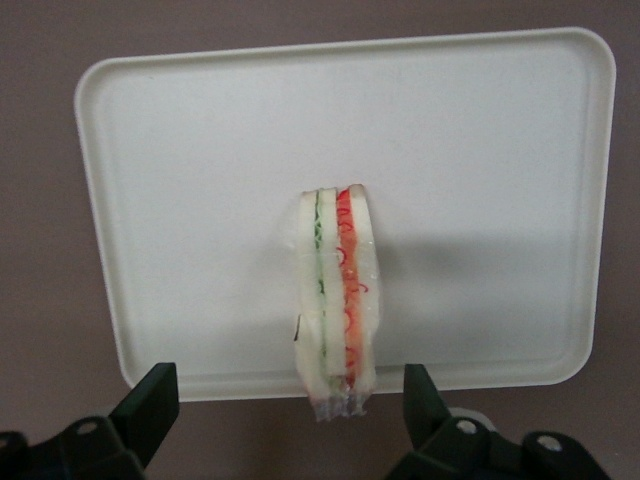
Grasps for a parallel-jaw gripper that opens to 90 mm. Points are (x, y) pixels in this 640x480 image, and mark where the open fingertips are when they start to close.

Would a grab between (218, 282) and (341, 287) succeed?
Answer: No

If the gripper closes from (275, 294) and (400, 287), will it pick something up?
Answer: Yes

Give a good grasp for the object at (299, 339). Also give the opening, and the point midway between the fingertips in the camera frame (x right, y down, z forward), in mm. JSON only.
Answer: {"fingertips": [[282, 292], [392, 290]], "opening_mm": 70, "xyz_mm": [9, 30, 247]}

